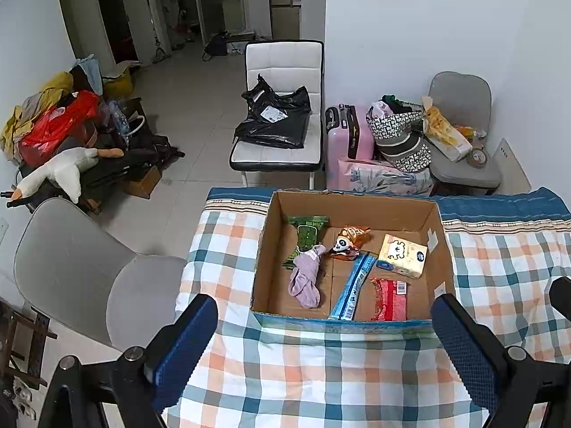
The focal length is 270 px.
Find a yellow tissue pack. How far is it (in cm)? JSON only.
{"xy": [404, 255], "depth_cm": 51.4}
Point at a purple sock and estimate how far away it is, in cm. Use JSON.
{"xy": [305, 281], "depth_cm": 47.3}
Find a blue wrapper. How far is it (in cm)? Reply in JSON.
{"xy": [352, 293], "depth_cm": 49.7}
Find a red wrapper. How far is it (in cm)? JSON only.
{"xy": [389, 299], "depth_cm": 47.4}
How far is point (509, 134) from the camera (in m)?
1.132
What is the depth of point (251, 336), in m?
0.442
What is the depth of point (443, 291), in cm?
45.1
